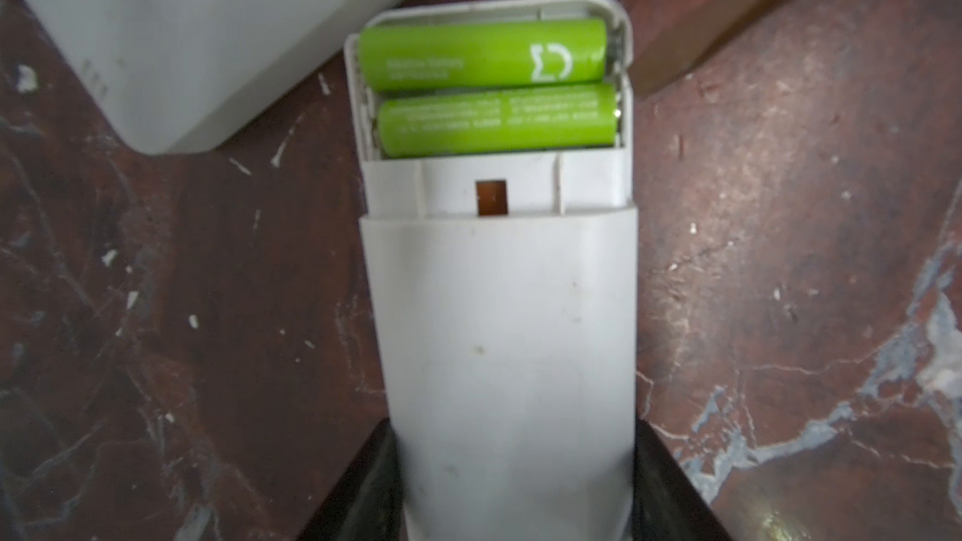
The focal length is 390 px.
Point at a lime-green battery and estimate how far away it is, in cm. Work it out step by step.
Location: (541, 116)
Endpoints: (377, 127), (619, 113)
Apparent size = √((619 - 377)² + (127 - 113)²) = 242 px
Real size ≈ 4.4 cm
Distance = focal length × real size / apparent size = 390 × 4.4 / 242 = 7.1 cm
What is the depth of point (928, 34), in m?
0.074
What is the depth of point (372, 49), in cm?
6.9
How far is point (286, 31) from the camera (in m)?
0.068
